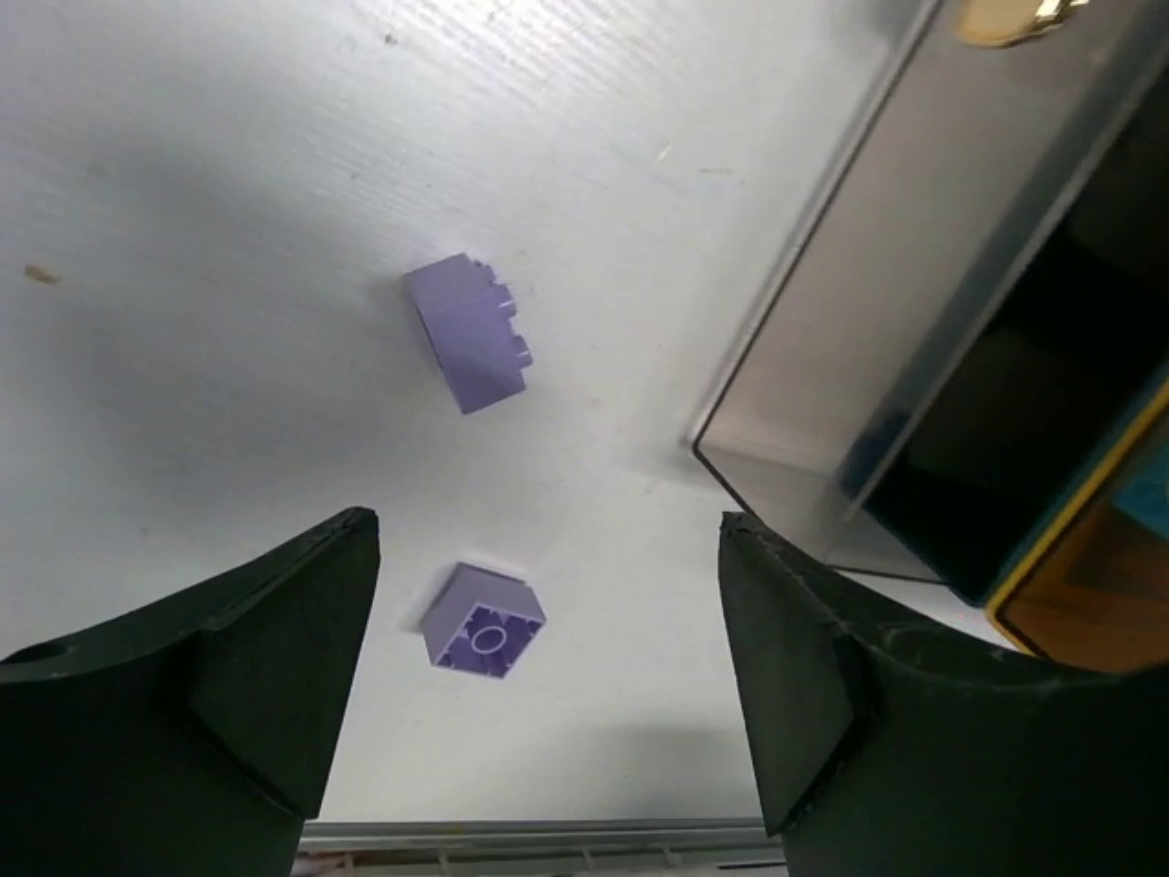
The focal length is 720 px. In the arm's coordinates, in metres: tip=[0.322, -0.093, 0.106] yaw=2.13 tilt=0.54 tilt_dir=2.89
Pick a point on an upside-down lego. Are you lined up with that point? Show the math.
Upside-down lego: at (483, 620)
Spot straight below the gripper: (459, 397)
Error right in the image ≈ 0.003 m
Error up in the image ≈ -0.093 m
Image right, in the arm's axes = (cos(yaw), sin(yaw)) = (cos(2.13), sin(2.13)) = (-0.531, 0.848)
Image up, in the arm's axes = (-sin(yaw), cos(yaw)) = (-0.848, -0.531)
Move = error right × image right + error up × image up = 0.003 × (-0.531, 0.848) + (-0.093) × (-0.848, -0.531) = (0.077, 0.052) m
New position = tip + move = (0.322, -0.093) + (0.077, 0.052) = (0.399, -0.041) m
Distance to move = √(0.077² + 0.052²) = 0.093 m
Lined up (within 0.02 m)? 0.093 ≥ 0.02, so no
